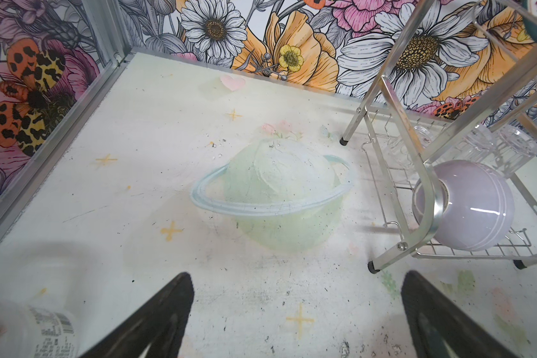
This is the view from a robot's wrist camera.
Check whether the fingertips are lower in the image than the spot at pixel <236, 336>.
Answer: no
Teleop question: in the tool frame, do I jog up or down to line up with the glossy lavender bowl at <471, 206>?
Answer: down
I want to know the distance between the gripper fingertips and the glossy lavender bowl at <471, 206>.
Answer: 25.3 cm
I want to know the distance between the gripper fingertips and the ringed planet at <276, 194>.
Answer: 24.7 cm
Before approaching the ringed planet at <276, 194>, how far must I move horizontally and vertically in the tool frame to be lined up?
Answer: 3.3 cm left, then 10.5 cm down
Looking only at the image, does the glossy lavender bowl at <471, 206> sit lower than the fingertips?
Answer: no
